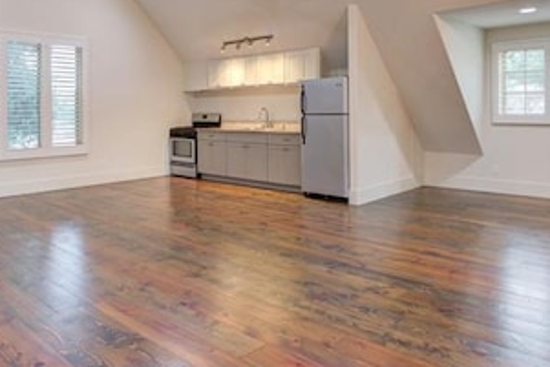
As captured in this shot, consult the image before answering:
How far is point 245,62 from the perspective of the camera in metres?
8.05

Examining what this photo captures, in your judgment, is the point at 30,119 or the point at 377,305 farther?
the point at 30,119

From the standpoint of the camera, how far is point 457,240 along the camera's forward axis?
15.7 ft

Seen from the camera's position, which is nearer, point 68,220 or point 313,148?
point 68,220

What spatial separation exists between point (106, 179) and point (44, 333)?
5379 mm

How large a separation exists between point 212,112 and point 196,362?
271 inches

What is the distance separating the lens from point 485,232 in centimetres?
506

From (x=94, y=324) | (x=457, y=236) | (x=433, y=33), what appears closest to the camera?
(x=94, y=324)

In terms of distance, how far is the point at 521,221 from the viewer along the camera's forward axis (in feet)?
18.1

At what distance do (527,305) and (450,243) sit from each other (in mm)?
1359

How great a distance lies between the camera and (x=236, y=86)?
8160mm

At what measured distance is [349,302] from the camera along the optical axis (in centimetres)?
331

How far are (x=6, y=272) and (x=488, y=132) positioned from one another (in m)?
6.36

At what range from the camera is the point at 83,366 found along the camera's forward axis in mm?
2450

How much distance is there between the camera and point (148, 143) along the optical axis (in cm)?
850

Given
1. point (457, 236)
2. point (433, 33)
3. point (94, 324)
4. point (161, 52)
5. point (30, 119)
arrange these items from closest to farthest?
1. point (94, 324)
2. point (457, 236)
3. point (433, 33)
4. point (30, 119)
5. point (161, 52)

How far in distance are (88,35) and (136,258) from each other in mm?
4766

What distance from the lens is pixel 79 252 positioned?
166 inches

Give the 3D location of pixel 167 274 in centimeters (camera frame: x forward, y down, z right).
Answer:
(373, 66, -82)

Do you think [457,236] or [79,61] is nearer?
[457,236]

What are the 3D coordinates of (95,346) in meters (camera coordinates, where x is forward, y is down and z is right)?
(2.64, 0.83, -0.95)

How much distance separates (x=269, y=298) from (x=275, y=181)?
4196mm

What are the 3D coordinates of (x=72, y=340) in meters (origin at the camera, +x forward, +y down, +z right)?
(2.70, 0.83, -1.10)
